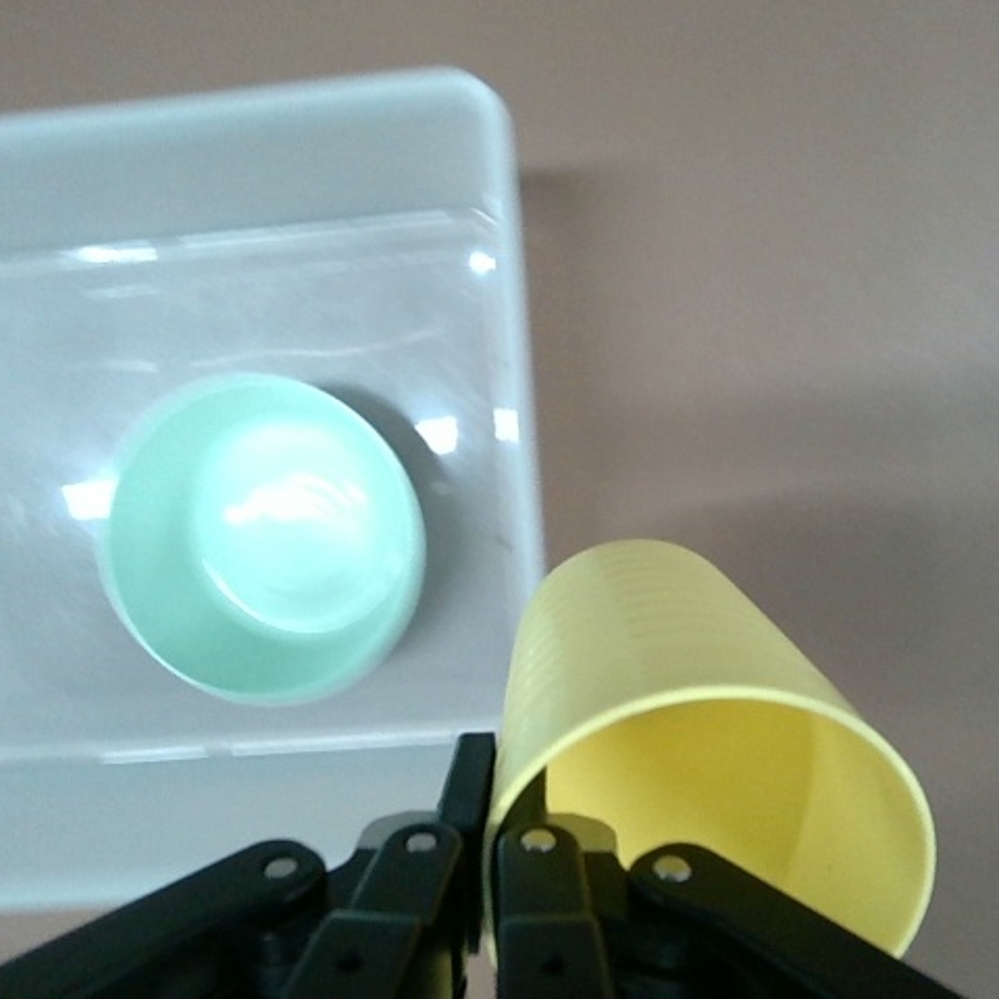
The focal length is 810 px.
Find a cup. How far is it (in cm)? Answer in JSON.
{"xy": [689, 754], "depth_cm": 18.6}
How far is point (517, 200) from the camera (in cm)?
32.6
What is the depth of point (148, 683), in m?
0.349
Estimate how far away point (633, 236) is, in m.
0.325
